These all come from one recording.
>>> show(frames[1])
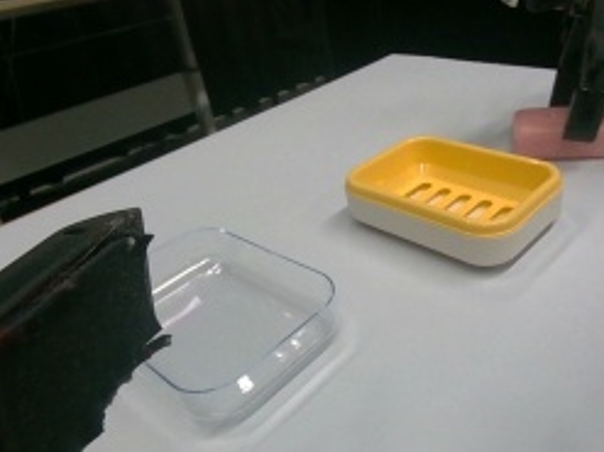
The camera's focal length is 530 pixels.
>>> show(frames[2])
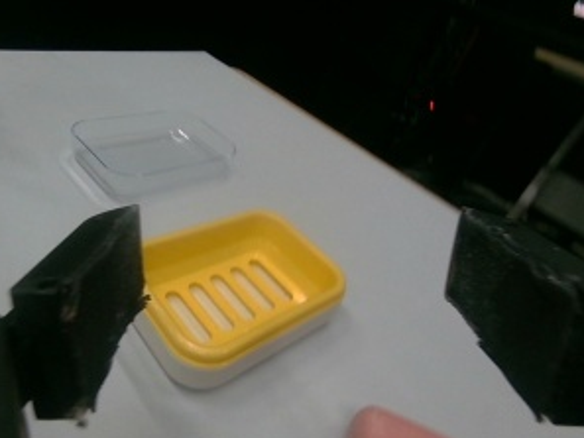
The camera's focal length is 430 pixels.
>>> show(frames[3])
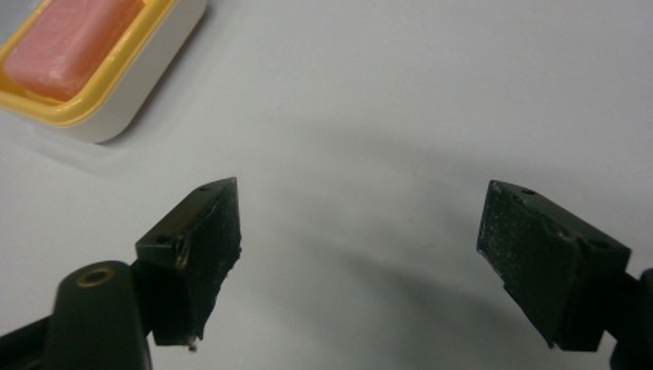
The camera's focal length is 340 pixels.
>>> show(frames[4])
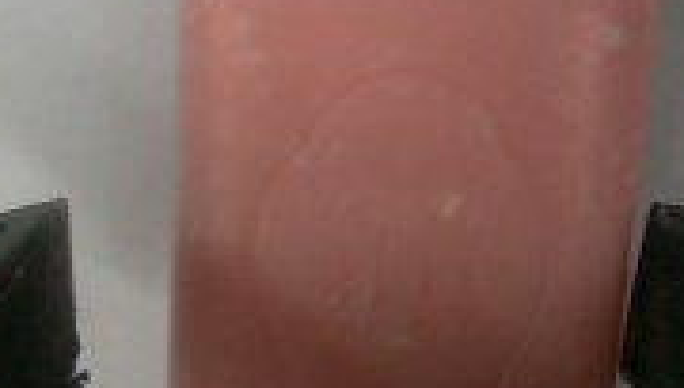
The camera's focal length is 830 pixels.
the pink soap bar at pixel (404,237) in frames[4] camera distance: 92 millimetres
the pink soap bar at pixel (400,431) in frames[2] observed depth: 218 millimetres
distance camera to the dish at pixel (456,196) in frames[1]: 370 millimetres
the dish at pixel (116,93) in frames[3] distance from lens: 180 millimetres
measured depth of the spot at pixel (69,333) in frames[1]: 74 millimetres
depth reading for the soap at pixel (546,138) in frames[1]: 401 millimetres
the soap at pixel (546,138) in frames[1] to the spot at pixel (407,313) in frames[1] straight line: 209 millimetres
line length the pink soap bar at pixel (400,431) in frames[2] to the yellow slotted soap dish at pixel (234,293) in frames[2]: 124 millimetres
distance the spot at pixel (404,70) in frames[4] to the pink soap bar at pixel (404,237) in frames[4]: 18 millimetres
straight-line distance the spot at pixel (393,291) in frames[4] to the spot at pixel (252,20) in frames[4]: 34 millimetres
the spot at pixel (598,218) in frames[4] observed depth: 93 millimetres
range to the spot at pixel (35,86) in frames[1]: 1939 millimetres
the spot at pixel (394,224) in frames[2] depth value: 438 millimetres
